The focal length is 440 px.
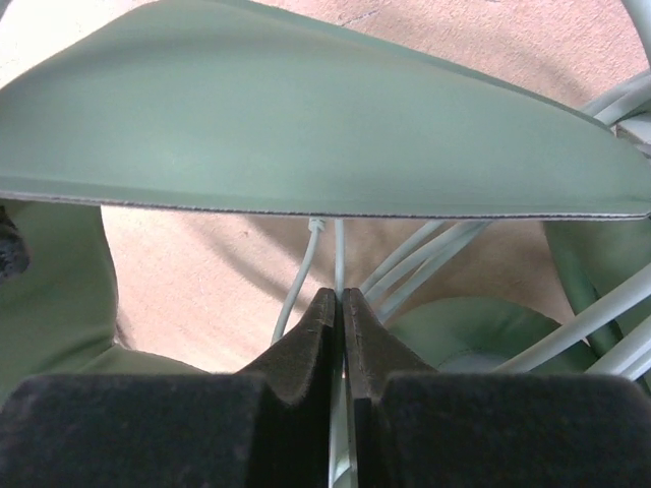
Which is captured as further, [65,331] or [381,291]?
[381,291]

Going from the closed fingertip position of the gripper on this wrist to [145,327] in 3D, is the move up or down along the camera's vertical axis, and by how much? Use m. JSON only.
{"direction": "down", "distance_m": 0.025}

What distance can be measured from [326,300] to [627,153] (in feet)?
0.270

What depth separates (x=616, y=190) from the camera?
76 millimetres

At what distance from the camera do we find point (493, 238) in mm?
183

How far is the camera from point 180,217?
0.200 metres

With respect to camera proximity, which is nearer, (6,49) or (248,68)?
(248,68)

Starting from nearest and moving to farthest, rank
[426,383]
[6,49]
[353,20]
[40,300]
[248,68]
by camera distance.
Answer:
[426,383] → [248,68] → [40,300] → [353,20] → [6,49]

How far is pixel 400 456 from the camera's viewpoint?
0.030 m

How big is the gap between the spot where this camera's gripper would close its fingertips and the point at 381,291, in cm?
4.4

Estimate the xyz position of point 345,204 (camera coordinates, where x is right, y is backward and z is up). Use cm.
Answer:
(0.3, -6.7, 0.6)

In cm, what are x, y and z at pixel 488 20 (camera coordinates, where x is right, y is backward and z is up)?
(5.9, -15.6, 8.0)

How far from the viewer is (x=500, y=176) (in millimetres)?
71

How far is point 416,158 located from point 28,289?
88mm

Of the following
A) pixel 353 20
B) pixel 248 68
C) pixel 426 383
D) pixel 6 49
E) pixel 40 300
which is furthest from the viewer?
pixel 6 49

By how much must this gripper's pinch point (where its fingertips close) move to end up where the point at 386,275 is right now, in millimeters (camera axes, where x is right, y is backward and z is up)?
(22, -41, 4)

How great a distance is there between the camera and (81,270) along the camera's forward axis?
0.111 meters

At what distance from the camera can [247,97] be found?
2.65 inches

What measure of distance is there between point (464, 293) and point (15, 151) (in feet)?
0.563

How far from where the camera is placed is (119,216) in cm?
20.4

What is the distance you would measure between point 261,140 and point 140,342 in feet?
0.639

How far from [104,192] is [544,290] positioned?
0.181 metres

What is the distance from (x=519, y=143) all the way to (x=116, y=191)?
64mm

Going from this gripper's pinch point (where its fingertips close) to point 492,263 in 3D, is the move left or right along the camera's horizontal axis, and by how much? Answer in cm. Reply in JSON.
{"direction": "right", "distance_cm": 6.8}

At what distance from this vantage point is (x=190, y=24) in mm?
77

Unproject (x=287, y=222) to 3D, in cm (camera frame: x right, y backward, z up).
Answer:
(-1.6, -19.4, 0.9)

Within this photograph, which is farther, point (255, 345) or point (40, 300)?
point (255, 345)
